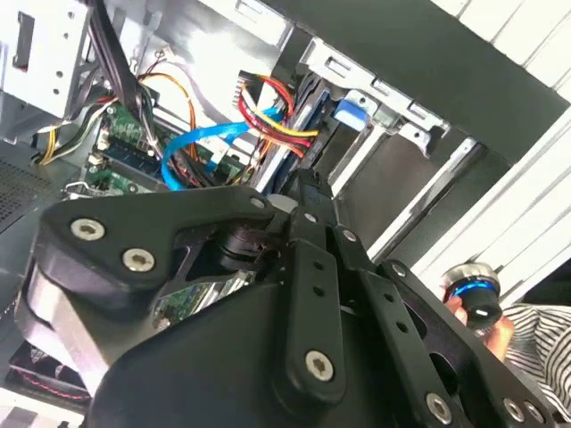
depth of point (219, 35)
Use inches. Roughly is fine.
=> 12 inches
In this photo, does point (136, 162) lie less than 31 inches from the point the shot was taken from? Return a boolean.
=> true
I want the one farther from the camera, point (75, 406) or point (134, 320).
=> point (75, 406)
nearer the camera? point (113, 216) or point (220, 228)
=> point (113, 216)
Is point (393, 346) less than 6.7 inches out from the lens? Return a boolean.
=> true
